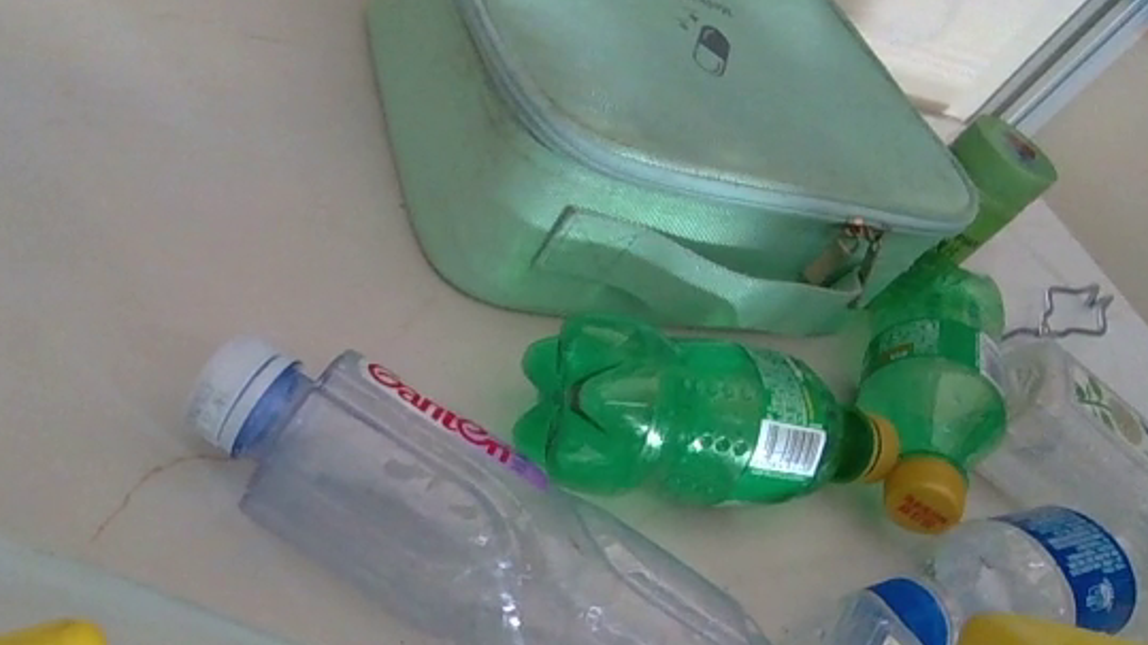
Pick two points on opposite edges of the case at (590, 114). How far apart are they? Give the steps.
Real span ≈ 27.8 cm
Edges: (370, 33), (935, 241)
Span in the image = √((935 - 370)² + (241 - 33)²) = 602 px
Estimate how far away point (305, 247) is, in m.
0.321
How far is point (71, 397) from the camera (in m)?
0.246
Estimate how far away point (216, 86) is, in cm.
35.5
